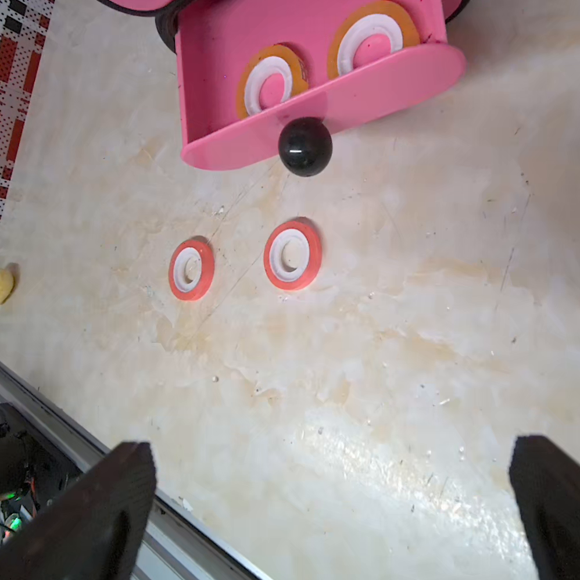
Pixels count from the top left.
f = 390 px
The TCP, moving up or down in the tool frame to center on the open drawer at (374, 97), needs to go 6 cm up.
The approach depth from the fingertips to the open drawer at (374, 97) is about 16 cm.
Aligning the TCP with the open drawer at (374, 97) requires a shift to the right.
